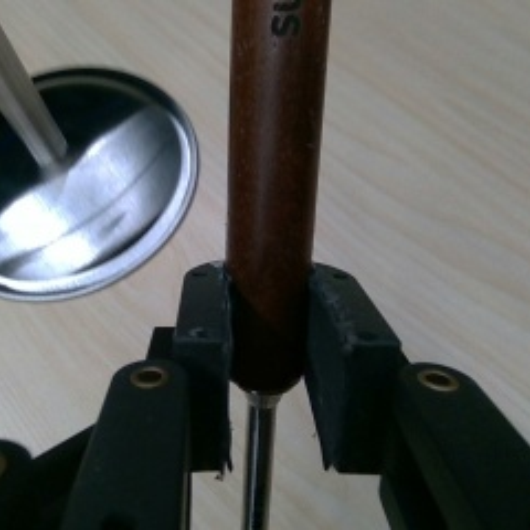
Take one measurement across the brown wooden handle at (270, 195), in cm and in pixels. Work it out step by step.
Real size ≈ 1.6 cm
Opposite edges: (228, 194), (314, 197)
Size in pixels = √((314 − 228)² + (197 − 194)²) = 86 px
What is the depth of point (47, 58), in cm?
29.5
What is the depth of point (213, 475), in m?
0.194
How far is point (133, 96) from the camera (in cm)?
27.2
